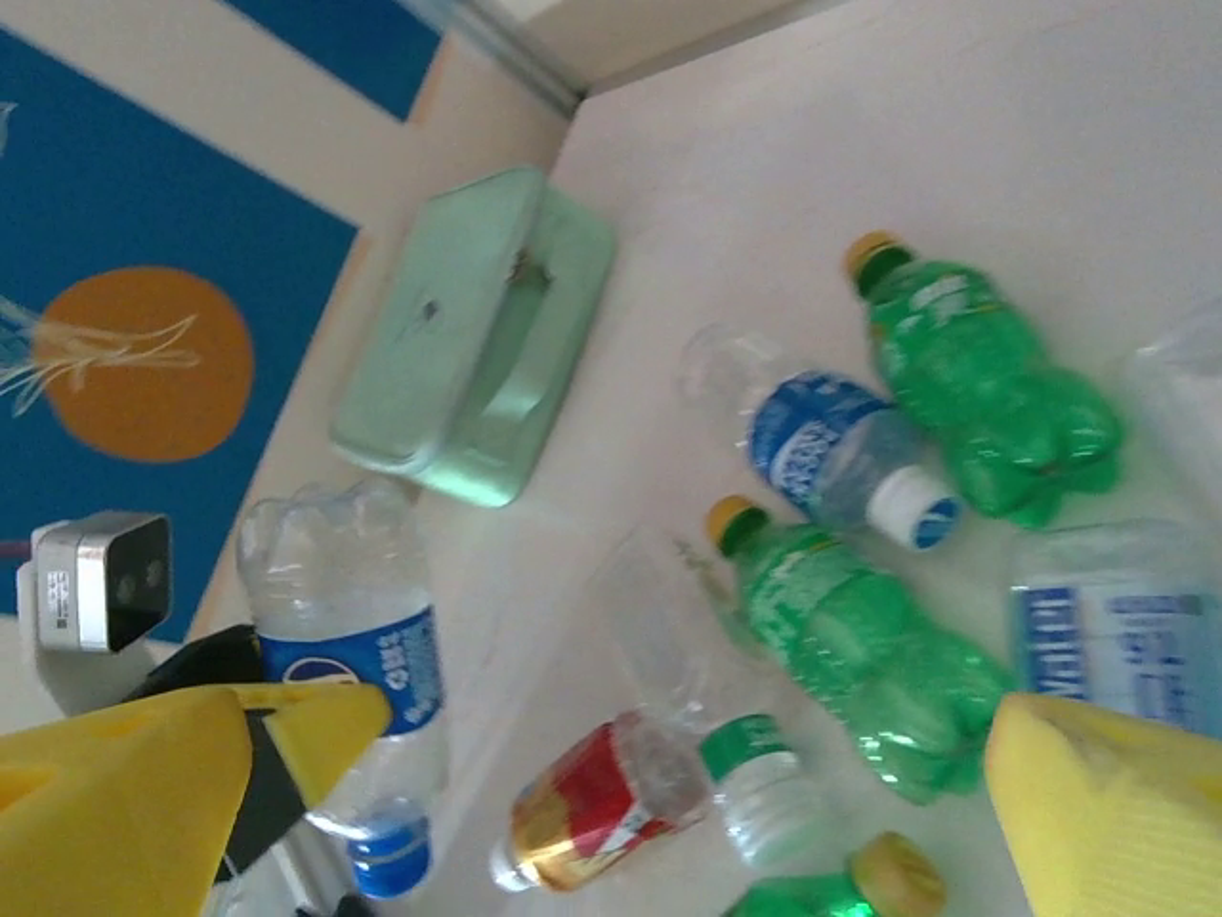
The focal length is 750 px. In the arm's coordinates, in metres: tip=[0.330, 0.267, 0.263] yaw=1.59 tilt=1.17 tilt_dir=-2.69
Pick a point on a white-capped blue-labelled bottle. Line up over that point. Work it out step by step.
White-capped blue-labelled bottle: pixel (833, 447)
Where the gripper would land: (1150, 831)
Error right in the picture ≈ -0.058 m
Error up in the picture ≈ 0.145 m
Picture right, in the arm's axes = (cos(yaw), sin(yaw)) = (cos(1.59), sin(1.59)) = (-0.019, 1.000)
Picture up, in the arm's axes = (-sin(yaw), cos(yaw)) = (-1.000, -0.019)
Move = error right · picture right + error up · picture up = -0.058 · (-0.019, 1.000) + 0.145 · (-1.000, -0.019) = (-0.144, -0.061) m
Goal = tip + move = (0.330, 0.267) + (-0.144, -0.061) = (0.186, 0.206) m
Length of the move = √((-0.144)² + (-0.061)²) = 0.156 m
Lined up before moving (within 0.02 m)? 0.156 ≥ 0.02, so no
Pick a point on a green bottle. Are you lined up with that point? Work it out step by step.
Green bottle: pixel (1028, 434)
Where the gripper would land: (1150, 831)
Error right in the picture ≈ 0.014 m (as if seen from straight overhead; perspective puts the point's pixel left of the landing spot)
Error up in the picture ≈ 0.122 m
Picture right, in the arm's axes = (cos(yaw), sin(yaw)) = (cos(1.59), sin(1.59)) = (-0.019, 1.000)
Picture up, in the arm's axes = (-sin(yaw), cos(yaw)) = (-1.000, -0.019)
Move = error right · picture right + error up · picture up = 0.014 · (-0.019, 1.000) + 0.122 · (-1.000, -0.019) = (-0.122, 0.012) m
Goal = tip + move = (0.330, 0.267) + (-0.122, 0.012) = (0.208, 0.279) m
Length of the move = √((-0.122)² + 0.012²) = 0.123 m
Lined up (within 0.02 m)? 0.123 ≥ 0.02, so no
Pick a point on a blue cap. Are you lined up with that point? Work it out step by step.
Blue cap: pixel (392, 864)
Where the gripper would land: (1150, 831)
Error right in the picture ≈ -0.216 m
Error up in the picture ≈ -0.010 m
Picture right, in the arm's axes = (cos(yaw), sin(yaw)) = (cos(1.59), sin(1.59)) = (-0.019, 1.000)
Picture up, in the arm's axes = (-sin(yaw), cos(yaw)) = (-1.000, -0.019)
Move = error right · picture right + error up · picture up = -0.216 · (-0.019, 1.000) + (-0.010) · (-1.000, -0.019) = (0.014, -0.216) m
Goal = tip + move = (0.330, 0.267) + (0.014, -0.216) = (0.344, 0.051) m
Length of the move = √(0.014² + (-0.216)²) = 0.216 m
Lined up (within 0.02 m)? 0.216 ≥ 0.02, so no
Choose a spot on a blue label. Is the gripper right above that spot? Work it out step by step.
Blue label: pixel (808, 415)
Where the gripper would land: (1150, 831)
Error right in the picture ≈ -0.065 m
Error up in the picture ≈ 0.163 m
Picture right, in the arm's axes = (cos(yaw), sin(yaw)) = (cos(1.59), sin(1.59)) = (-0.019, 1.000)
Picture up, in the arm's axes = (-sin(yaw), cos(yaw)) = (-1.000, -0.019)
Move = error right · picture right + error up · picture up = -0.065 · (-0.019, 1.000) + 0.163 · (-1.000, -0.019) = (-0.162, -0.068) m
Goal = tip + move = (0.330, 0.267) + (-0.162, -0.068) = (0.168, 0.199) m
Length of the move = √((-0.162)² + (-0.068)²) = 0.176 m
Lined up (within 0.02 m)? 0.176 ≥ 0.02, so no
